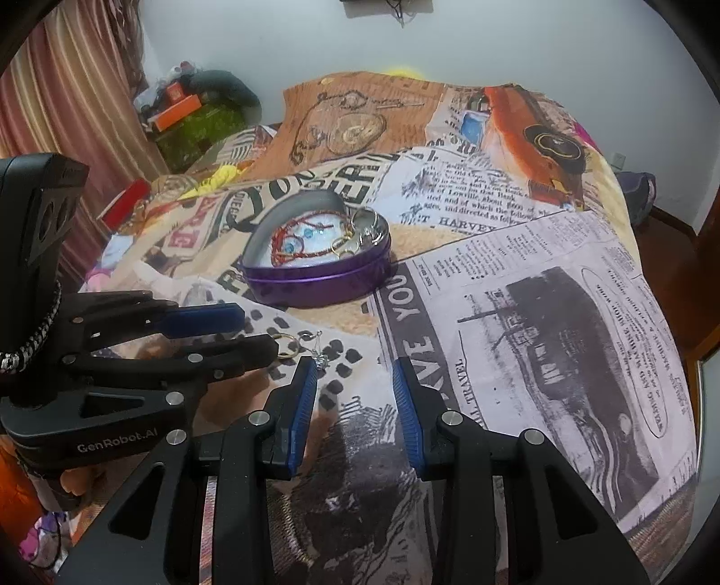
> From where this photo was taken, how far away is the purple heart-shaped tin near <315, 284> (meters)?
0.169
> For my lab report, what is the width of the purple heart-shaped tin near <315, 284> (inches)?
3.9
